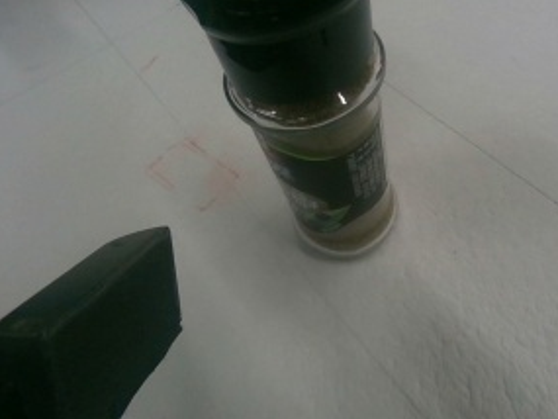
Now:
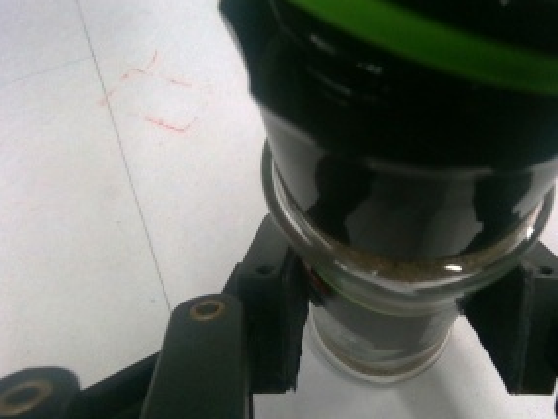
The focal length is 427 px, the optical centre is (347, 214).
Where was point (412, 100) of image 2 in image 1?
moved
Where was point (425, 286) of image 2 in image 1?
moved
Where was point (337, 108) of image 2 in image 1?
moved
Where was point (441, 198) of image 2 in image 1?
on the gripper
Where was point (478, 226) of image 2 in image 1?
on the gripper
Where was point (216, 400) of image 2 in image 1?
on the gripper
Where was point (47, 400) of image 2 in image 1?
on the gripper
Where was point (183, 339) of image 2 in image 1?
on the gripper
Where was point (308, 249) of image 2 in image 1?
on the gripper
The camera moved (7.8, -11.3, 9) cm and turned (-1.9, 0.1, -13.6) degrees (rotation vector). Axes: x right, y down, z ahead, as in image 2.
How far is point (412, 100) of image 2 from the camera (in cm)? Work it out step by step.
Match in image 1: it moved, so can't triangulate
Depth ≈ 4.1 cm
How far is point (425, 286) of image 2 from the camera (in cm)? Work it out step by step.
Match in image 1: it moved, so can't triangulate
Depth ≈ 6.0 cm
